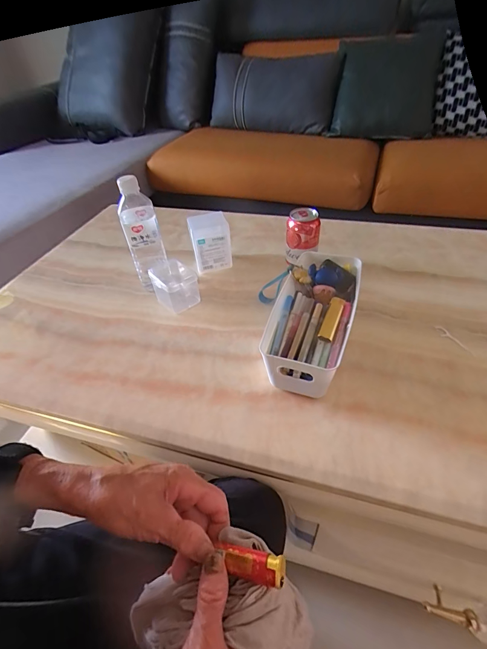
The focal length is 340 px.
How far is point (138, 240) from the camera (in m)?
0.588
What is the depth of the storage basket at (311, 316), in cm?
52.5
